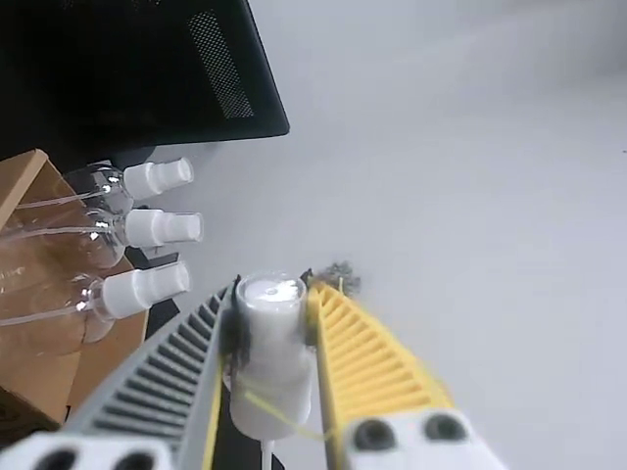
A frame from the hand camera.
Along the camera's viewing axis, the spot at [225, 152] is 6.1 feet out.
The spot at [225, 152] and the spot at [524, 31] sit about 4.3 feet from each other.
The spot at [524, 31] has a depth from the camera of 5.9 feet.
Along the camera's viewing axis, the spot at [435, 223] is 3.8 feet out.
